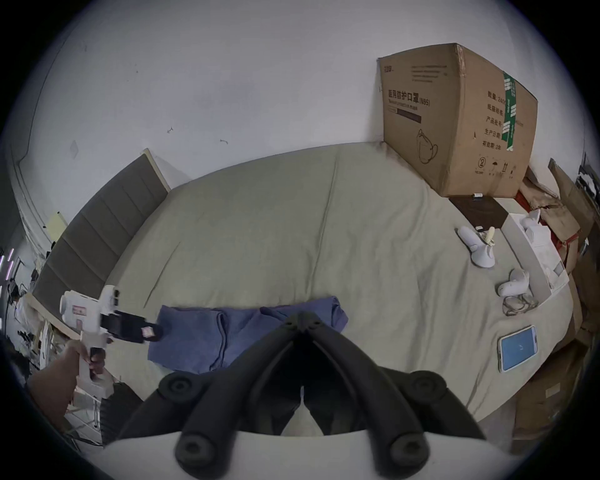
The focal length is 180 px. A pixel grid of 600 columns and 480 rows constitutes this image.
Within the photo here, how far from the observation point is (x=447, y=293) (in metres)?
0.259

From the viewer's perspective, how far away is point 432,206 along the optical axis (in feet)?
1.399

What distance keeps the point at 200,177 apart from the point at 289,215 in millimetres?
913

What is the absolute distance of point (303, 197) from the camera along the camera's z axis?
0.560 metres

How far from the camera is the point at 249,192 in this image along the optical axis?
668 mm

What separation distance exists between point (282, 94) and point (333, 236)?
2.679 ft

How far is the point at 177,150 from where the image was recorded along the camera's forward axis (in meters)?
0.888

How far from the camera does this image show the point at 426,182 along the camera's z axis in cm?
51.2

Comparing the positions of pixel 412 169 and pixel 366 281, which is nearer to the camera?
pixel 366 281

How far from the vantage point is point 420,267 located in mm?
315

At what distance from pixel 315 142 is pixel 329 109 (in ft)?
0.694

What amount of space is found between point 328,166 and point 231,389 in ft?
2.484

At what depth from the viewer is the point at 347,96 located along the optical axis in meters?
0.707

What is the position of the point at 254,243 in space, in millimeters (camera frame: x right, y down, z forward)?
(-121, 9, 459)

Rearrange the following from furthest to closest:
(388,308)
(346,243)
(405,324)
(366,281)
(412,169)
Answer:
(412,169), (346,243), (366,281), (388,308), (405,324)

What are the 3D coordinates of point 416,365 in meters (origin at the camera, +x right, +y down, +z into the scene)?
(0.187, 0.200, 0.195)

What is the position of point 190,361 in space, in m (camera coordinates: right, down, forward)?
(-0.221, 0.244, 0.258)

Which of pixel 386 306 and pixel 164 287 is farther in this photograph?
pixel 164 287

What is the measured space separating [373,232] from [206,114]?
105.6 centimetres

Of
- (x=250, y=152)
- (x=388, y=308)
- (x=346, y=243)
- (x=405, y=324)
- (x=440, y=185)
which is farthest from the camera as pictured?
(x=250, y=152)

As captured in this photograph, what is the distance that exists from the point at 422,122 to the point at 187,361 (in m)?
0.964

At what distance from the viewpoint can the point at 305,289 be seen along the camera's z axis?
340 millimetres

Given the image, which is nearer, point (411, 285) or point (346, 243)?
point (411, 285)
